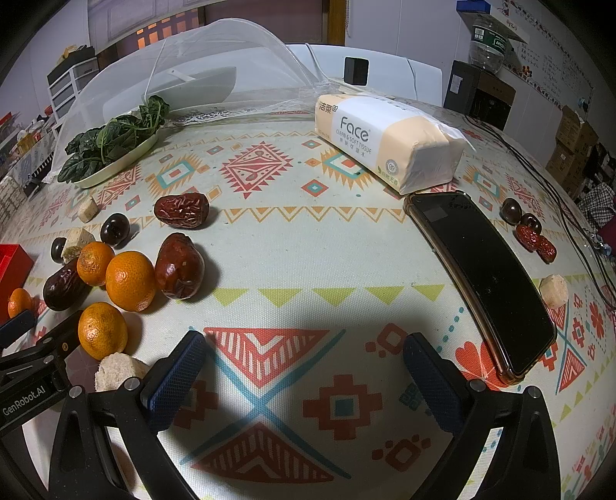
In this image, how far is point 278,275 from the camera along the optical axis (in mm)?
138

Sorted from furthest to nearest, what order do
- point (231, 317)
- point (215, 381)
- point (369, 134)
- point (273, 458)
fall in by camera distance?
point (369, 134)
point (231, 317)
point (215, 381)
point (273, 458)

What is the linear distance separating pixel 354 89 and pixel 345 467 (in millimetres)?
544

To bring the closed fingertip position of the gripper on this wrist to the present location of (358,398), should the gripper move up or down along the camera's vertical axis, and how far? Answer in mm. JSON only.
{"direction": "down", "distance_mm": 26}

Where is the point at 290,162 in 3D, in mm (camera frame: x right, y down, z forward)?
(-14, -101, 216)

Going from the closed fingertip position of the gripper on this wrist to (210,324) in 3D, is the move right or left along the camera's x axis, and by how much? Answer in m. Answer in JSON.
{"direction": "left", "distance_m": 0.053}

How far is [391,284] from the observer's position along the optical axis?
0.441ft

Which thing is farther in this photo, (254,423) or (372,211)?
(372,211)

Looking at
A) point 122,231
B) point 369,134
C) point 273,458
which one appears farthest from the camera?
point 369,134

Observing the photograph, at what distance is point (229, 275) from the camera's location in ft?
0.452

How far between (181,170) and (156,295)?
0.512 feet

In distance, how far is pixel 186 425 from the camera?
8.5 cm

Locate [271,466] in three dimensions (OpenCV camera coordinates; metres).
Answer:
(-0.015, 0.090, 0.077)

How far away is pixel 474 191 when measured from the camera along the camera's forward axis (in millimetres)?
202

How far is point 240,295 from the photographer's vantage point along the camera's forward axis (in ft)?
0.427

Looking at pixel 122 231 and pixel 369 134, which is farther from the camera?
pixel 369 134

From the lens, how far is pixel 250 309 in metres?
0.125

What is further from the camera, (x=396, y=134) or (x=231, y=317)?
(x=396, y=134)

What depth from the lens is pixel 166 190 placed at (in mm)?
195

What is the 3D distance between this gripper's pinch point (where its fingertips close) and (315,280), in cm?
2.9

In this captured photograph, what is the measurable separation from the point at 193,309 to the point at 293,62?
340 mm

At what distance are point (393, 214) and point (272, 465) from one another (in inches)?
7.13

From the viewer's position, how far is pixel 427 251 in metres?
0.150

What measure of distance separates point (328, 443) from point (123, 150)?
0.361m

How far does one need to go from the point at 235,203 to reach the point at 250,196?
0.045 ft

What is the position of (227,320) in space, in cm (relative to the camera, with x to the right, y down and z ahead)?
(-4.2, 3.0, 12.1)

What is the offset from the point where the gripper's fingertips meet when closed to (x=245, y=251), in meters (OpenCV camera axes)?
(-0.039, -0.045, 0.019)
